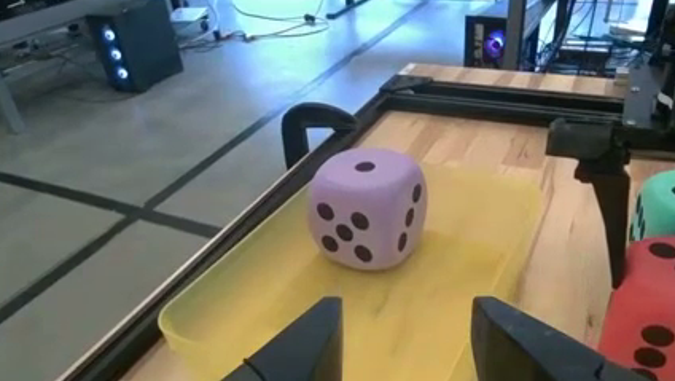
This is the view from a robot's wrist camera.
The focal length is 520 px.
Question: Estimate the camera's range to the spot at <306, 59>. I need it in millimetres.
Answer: 3738 millimetres

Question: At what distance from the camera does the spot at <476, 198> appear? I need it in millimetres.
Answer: 482 millimetres

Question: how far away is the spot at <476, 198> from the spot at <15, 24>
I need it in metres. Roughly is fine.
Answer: 3.46 metres

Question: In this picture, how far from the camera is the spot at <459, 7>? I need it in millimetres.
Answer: 4590 millimetres

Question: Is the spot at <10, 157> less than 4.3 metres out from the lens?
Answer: yes

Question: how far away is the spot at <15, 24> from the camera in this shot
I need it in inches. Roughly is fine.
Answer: 124 inches

